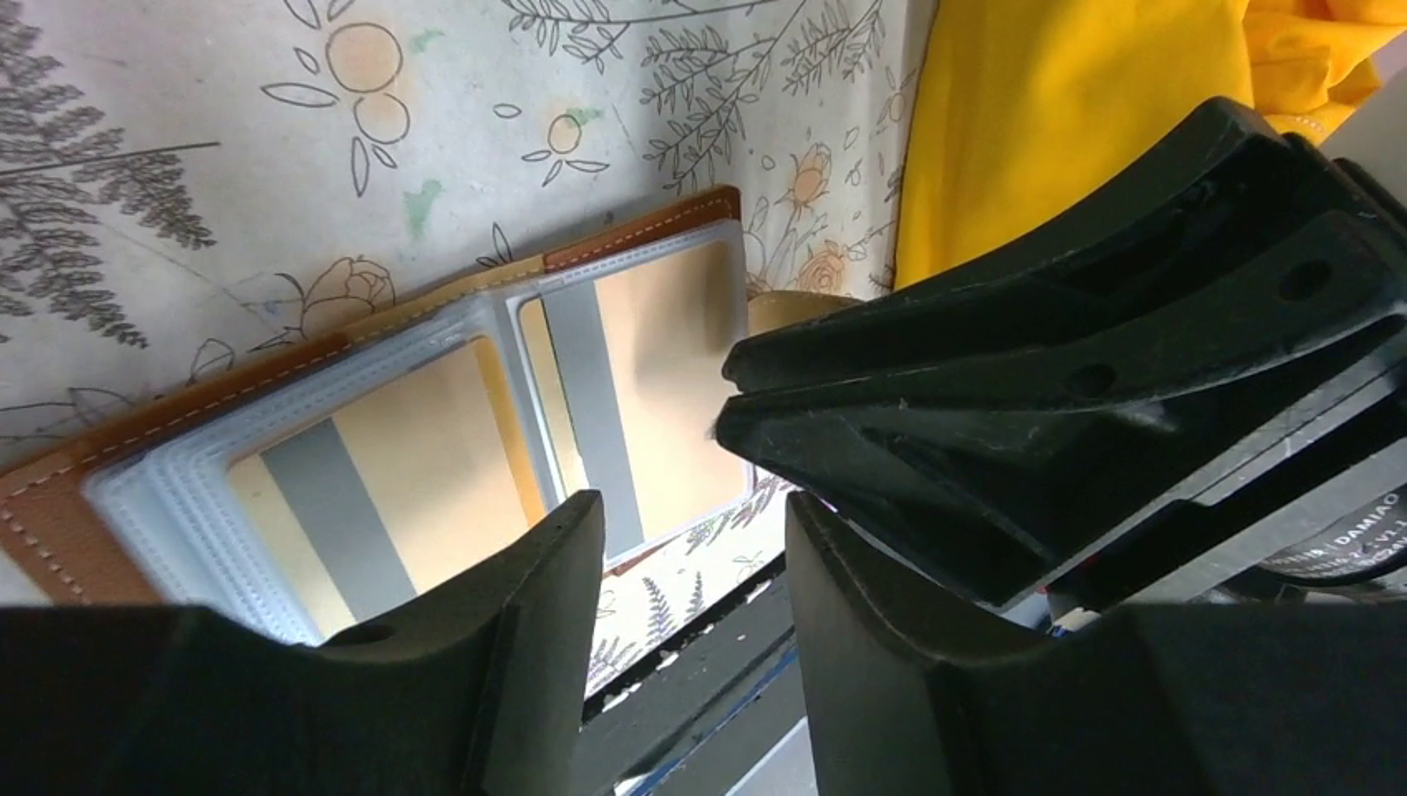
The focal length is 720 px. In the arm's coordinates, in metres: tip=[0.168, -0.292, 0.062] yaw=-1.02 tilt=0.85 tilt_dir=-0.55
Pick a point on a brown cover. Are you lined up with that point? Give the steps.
Brown cover: at (60, 546)
Going straight down, the gripper lands at: (576, 422)
Error right in the image ~ -0.095 m
Error up in the image ~ 0.015 m, after correcting for the viewing angle (in raw pixels, the point is below the landing spot)
Image right, in the arm's axes = (cos(yaw), sin(yaw)) = (cos(-1.02), sin(-1.02)) = (0.523, -0.852)
Image up, in the arm's axes = (-sin(yaw), cos(yaw)) = (0.852, 0.523)
Move = error right * image right + error up * image up = -0.095 * (0.523, -0.852) + 0.015 * (0.852, 0.523) = (-0.037, 0.089) m
Goal = tip + move = (0.168, -0.292) + (-0.037, 0.089) = (0.131, -0.203) m
Distance to move = sqrt((-0.037)**2 + 0.089**2) = 0.096 m
Lined up (within 0.02 m)? 0.096 >= 0.02, so no
